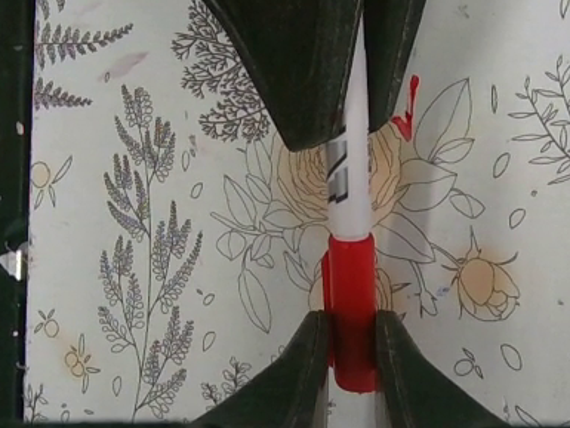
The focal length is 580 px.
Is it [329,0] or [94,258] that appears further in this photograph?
[94,258]

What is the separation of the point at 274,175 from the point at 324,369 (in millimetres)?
73

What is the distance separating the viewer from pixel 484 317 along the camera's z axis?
0.16 metres

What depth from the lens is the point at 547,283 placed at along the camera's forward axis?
15.4 cm

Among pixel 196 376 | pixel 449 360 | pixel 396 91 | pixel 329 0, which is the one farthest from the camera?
pixel 196 376

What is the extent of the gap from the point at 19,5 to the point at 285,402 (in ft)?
0.61

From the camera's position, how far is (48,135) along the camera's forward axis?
20.7 cm

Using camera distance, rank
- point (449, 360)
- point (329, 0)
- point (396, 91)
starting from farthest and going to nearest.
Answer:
1. point (449, 360)
2. point (396, 91)
3. point (329, 0)

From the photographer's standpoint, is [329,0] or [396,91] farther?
[396,91]

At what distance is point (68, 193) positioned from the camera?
20.4cm

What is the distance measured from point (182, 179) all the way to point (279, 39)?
0.278ft

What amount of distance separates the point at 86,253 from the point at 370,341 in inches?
4.24

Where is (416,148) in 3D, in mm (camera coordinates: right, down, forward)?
(38, -19, 167)

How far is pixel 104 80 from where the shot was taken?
20.1 cm

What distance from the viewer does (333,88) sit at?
0.373ft

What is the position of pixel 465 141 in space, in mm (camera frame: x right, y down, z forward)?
(51, -21, 162)

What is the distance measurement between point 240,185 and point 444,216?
0.06 m

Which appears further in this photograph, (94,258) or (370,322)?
(94,258)

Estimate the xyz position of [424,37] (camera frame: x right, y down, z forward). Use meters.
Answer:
(0.040, -0.051, 0.167)

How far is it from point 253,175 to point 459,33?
0.242 feet

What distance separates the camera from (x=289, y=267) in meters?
0.18

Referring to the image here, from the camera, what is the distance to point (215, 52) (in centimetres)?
18.8

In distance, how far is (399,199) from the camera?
16.8 cm
